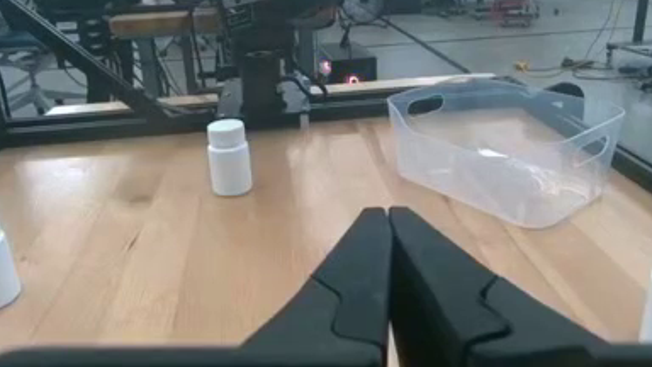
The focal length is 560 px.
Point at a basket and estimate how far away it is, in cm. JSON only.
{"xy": [540, 174], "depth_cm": 46.5}
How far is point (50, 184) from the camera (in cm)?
61.6
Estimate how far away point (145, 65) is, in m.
2.110
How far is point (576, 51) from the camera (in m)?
4.140
